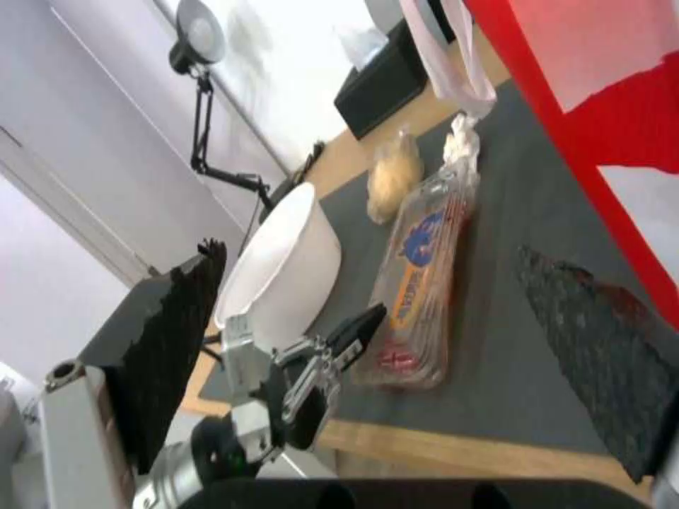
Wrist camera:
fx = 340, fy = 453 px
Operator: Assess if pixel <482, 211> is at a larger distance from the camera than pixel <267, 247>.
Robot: No.
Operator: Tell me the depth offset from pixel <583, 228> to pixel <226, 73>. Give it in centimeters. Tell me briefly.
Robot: by 88.7 centimeters
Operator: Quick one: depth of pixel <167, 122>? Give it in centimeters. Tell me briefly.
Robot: 136.4 centimeters, roughly.
